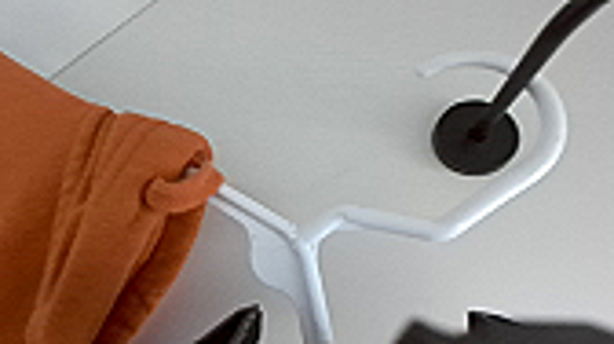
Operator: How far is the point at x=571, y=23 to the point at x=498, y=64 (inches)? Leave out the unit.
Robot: 4.0
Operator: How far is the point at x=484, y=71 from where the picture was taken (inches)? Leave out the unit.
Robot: 7.8
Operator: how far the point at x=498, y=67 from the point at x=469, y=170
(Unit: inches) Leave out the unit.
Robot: 2.7
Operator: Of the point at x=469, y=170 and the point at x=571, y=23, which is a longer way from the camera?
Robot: point at x=469, y=170
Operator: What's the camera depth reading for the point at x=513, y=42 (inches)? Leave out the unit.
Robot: 7.8
